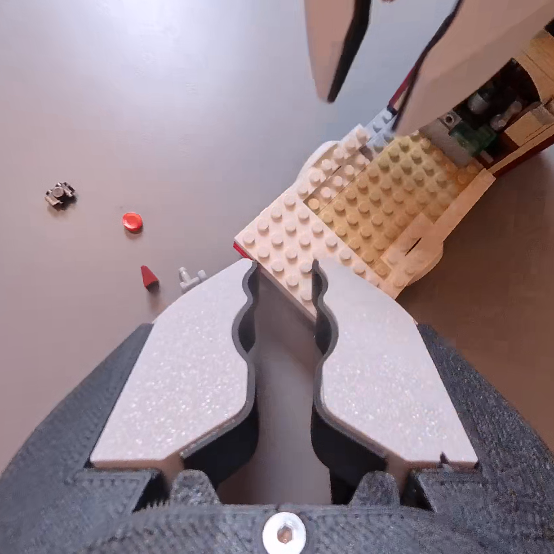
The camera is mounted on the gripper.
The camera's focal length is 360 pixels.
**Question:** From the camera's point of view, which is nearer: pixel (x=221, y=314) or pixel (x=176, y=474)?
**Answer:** pixel (x=176, y=474)

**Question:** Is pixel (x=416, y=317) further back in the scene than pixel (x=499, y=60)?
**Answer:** Yep.

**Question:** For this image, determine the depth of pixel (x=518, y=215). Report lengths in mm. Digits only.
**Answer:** 199

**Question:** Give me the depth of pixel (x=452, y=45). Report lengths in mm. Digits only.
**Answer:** 92

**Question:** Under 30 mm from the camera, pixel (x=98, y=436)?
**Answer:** Nope.

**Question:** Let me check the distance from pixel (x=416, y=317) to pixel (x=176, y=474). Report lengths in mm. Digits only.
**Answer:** 142

